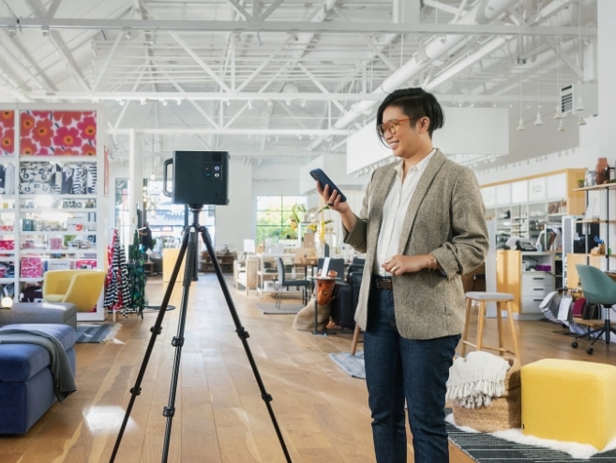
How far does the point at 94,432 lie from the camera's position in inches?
140

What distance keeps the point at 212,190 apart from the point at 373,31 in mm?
7579

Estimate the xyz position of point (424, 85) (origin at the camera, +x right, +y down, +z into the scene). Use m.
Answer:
(2.38, -3.04, 13.41)

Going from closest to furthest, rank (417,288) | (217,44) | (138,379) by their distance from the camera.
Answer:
(417,288) < (138,379) < (217,44)

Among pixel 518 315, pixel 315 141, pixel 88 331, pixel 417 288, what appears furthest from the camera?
pixel 315 141

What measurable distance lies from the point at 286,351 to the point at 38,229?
13.6ft

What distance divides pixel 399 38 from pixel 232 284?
8.01 metres

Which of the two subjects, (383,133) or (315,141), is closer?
(383,133)

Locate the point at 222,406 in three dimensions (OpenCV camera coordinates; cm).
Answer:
(-59, 120, 429)

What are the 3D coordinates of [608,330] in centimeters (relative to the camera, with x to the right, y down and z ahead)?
(329, 109, 741)

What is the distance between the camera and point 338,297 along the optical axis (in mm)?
8079

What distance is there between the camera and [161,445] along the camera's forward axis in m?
3.46

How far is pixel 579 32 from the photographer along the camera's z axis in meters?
9.86

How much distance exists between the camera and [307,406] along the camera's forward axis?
4334 millimetres

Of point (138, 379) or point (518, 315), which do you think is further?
point (518, 315)

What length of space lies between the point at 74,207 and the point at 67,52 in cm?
575

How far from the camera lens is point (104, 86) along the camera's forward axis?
17309mm

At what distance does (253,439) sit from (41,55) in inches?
471

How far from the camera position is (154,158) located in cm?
2287

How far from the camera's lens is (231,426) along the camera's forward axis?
3.81 meters

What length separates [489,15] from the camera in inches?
356

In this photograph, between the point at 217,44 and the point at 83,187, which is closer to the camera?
the point at 83,187

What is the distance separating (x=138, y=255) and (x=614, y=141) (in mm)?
6767
